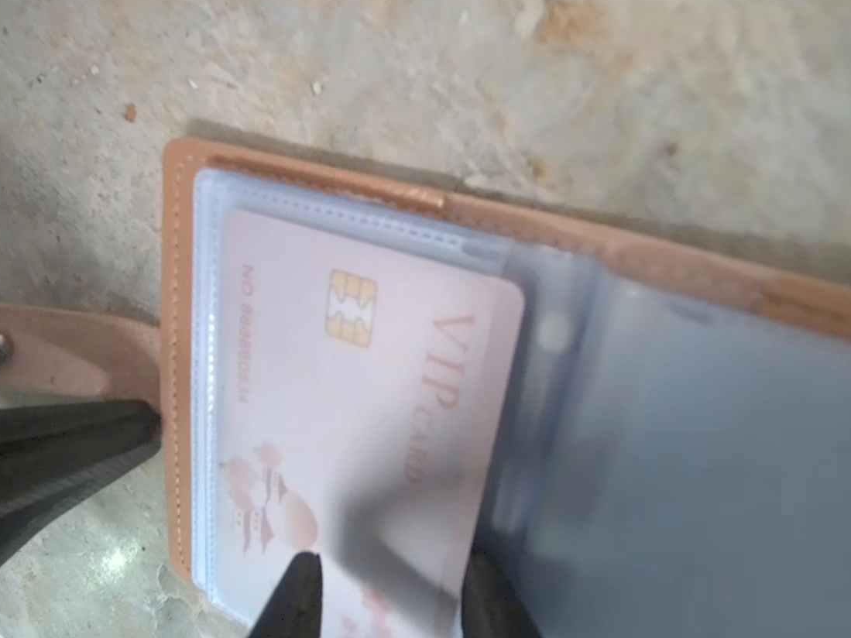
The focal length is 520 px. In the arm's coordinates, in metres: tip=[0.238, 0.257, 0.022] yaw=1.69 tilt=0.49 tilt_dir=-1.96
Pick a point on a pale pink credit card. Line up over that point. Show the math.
Pale pink credit card: pixel (365, 397)
Going straight down, the gripper lands at: (402, 553)
Gap right in the image: about -0.009 m
Gap up in the image: about 0.028 m
Image right, in the arm's axes = (cos(yaw), sin(yaw)) = (cos(1.69), sin(1.69)) = (-0.119, 0.993)
Image up, in the arm's axes = (-sin(yaw), cos(yaw)) = (-0.993, -0.119)
Move = gap right * image right + gap up * image up = -0.009 * (-0.119, 0.993) + 0.028 * (-0.993, -0.119) = (-0.027, -0.012) m
New position = tip + move = (0.238, 0.257) + (-0.027, -0.012) = (0.211, 0.245) m
Length of the move = sqrt((-0.027)^2 + (-0.012)^2) = 0.030 m
Lined up already (within 0.02 m)? 0.030 >= 0.02, so no
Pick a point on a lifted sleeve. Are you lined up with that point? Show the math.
Lifted sleeve: pixel (794, 490)
Going straight down, the gripper lands at: (402, 553)
Gap right in the image: about 0.058 m
Gap up in the image: about 0.028 m
Image right, in the arm's axes = (cos(yaw), sin(yaw)) = (cos(1.69), sin(1.69)) = (-0.119, 0.993)
Image up, in the arm's axes = (-sin(yaw), cos(yaw)) = (-0.993, -0.119)
Move = gap right * image right + gap up * image up = 0.058 * (-0.119, 0.993) + 0.028 * (-0.993, -0.119) = (-0.035, 0.054) m
New position = tip + move = (0.238, 0.257) + (-0.035, 0.054) = (0.203, 0.311) m
Length of the move = sqrt((-0.035)^2 + 0.054^2) = 0.064 m
Lined up (within 0.02 m)? 0.064 >= 0.02, so no
